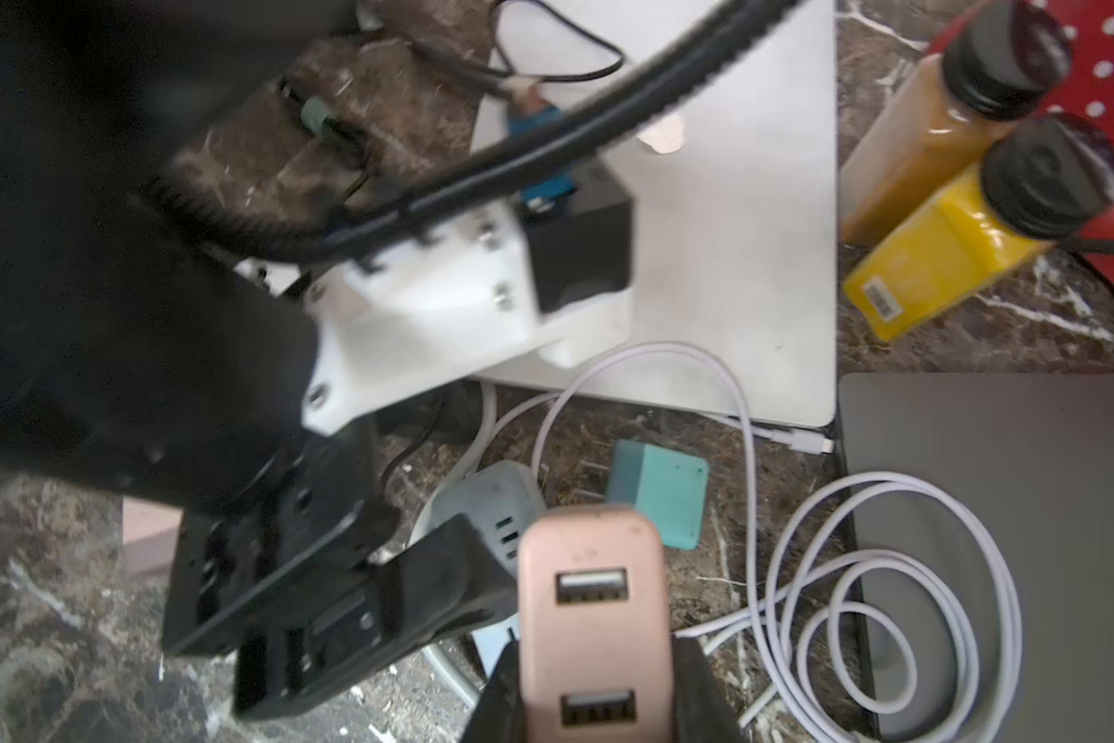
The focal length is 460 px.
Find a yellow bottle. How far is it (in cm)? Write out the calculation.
Position in the image: (1045, 182)
Endpoints: (951, 181), (1013, 266)
Size in pixels = sqrt((1013 - 951)^2 + (266 - 181)^2) = 105 px
Physical size: about 4.0 cm
Distance from the camera = focal length * physical size / size in pixels = 460 * 4.0 / 105 = 17.5 cm
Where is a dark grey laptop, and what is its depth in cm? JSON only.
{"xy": [1103, 470], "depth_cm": 23.7}
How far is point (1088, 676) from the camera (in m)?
0.21
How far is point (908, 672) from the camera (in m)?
0.20
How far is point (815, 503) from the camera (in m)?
0.23
